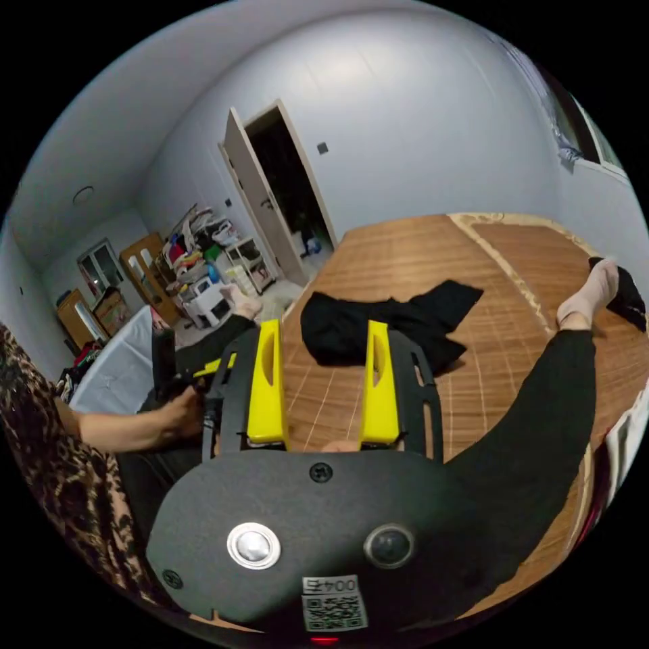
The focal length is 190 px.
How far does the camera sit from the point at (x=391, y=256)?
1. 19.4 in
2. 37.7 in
2. 37.7 in
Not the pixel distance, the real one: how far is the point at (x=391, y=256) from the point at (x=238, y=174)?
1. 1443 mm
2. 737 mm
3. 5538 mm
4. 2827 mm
4. 2827 mm
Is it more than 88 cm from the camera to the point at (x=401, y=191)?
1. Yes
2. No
1. Yes
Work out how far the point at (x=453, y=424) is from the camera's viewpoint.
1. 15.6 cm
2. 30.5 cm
2. 30.5 cm
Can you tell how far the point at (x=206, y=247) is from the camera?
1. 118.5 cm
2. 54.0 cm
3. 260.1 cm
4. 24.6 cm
3. 260.1 cm
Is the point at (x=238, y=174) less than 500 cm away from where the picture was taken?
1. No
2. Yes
2. Yes
